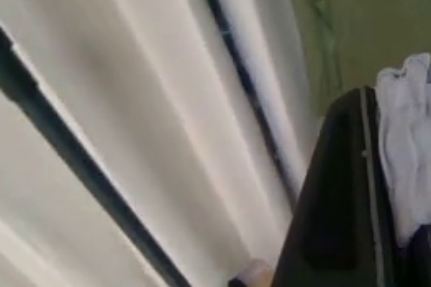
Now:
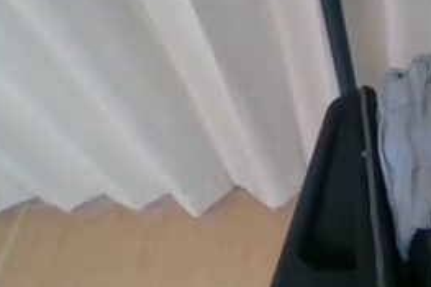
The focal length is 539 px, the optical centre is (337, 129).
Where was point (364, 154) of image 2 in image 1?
on the gripper
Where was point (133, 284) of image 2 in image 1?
out of view
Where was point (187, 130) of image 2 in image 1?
out of view
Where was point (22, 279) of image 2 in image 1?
out of view
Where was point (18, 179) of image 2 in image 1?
out of view
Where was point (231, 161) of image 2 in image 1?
out of view
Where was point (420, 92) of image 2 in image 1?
on the gripper
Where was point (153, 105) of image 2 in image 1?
out of view
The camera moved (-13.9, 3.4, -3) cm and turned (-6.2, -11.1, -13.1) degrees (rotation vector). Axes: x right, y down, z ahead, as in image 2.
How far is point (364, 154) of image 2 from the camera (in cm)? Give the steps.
Match in image 1: it moves with the camera, so can't triangulate
Estimated depth ≈ 8.9 cm
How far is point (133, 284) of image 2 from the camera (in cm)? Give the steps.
Match in image 1: out of view, so can't triangulate
Estimated depth ≈ 118.9 cm
